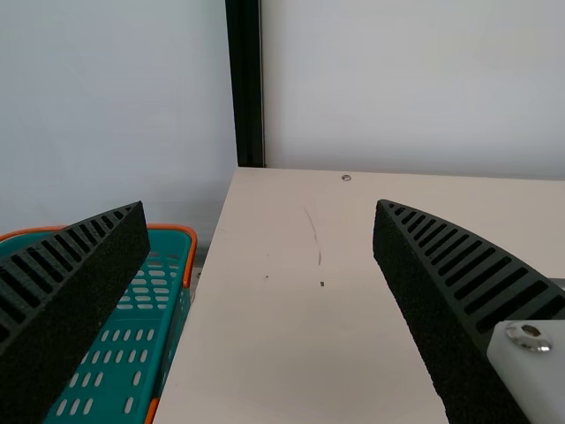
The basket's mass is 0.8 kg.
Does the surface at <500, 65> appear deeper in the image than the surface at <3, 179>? nope
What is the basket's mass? 0.8 kg
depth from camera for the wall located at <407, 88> ~49.9 cm
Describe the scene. Two dark, ridged gripper fingers reach in from the left and right over a bare, pale surface with a few small marks. A plastic container with slotted sides stands at the left. Behind are plain light panels split by a dark vertical strip.
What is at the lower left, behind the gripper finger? It is a teal plastic basket with an orange rim.
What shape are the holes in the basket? They are elongated slots with rounded ends.
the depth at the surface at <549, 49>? ~46.3 cm
